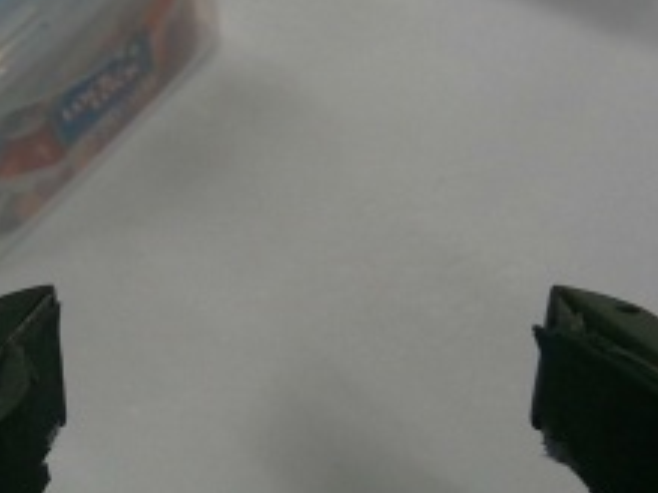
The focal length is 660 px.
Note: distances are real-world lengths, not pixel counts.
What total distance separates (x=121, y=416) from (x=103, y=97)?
83 millimetres

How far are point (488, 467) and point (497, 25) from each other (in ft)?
0.449

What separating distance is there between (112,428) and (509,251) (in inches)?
4.31

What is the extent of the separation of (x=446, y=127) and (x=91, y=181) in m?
0.103

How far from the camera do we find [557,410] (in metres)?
0.095

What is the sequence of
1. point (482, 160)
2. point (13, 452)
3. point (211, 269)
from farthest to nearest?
1. point (482, 160)
2. point (211, 269)
3. point (13, 452)

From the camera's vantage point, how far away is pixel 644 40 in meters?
0.216

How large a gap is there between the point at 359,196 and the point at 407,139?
0.024 meters

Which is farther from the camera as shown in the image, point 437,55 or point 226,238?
point 437,55

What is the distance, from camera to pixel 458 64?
0.207 metres

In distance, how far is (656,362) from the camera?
80 millimetres

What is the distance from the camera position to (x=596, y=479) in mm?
87

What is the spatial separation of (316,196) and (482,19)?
85 millimetres

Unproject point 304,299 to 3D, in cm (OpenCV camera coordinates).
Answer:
(-0.7, 1.3, 16.6)

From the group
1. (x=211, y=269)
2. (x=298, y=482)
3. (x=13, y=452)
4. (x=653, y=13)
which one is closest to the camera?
(x=13, y=452)

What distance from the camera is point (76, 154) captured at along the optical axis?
0.563 feet

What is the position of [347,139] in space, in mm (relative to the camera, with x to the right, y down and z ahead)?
(4, -30, 192)

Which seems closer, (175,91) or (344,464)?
(344,464)

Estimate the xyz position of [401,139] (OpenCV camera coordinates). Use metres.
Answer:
(0.020, -0.030, 0.193)

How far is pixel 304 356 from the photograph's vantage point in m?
0.159

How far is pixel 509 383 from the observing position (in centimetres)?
15.9

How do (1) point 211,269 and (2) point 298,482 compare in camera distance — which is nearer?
(2) point 298,482

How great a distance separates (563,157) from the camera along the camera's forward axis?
0.193m
